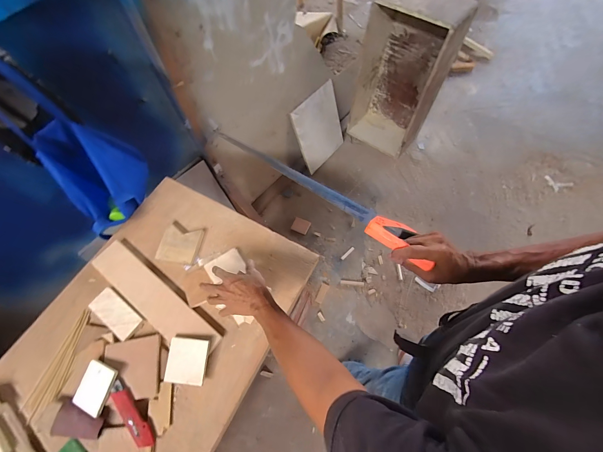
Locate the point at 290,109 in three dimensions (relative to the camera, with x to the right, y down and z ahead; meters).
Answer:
(-0.056, -0.609, 1.448)

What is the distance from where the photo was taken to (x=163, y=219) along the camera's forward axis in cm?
78.6

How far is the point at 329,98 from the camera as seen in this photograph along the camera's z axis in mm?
1600

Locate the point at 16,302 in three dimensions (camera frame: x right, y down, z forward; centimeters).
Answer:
(-92.8, 24.9, 89.9)

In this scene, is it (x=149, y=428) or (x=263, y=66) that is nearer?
(x=149, y=428)

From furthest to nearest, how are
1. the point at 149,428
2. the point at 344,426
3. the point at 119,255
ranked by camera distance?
1. the point at 119,255
2. the point at 149,428
3. the point at 344,426

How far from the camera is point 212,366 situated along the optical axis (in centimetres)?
62.1

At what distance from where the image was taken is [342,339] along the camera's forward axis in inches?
52.44

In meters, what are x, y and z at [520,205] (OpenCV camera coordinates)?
(1.269, -0.119, 1.605)

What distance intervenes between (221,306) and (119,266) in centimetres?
32.4

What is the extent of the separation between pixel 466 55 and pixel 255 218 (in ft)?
6.827

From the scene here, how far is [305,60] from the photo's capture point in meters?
1.369

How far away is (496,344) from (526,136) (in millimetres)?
2113

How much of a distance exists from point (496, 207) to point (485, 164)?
308 millimetres

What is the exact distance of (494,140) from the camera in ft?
5.915

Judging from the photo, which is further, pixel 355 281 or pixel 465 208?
pixel 465 208

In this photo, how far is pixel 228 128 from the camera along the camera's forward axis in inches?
48.24

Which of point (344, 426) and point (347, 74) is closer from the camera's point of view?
point (344, 426)

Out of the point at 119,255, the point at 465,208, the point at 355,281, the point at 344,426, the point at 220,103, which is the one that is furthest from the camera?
the point at 465,208

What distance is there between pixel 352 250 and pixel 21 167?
1325 millimetres

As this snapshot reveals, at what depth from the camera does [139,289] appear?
68.1 centimetres

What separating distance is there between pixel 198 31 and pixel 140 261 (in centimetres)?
75.3

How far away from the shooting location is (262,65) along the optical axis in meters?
1.150
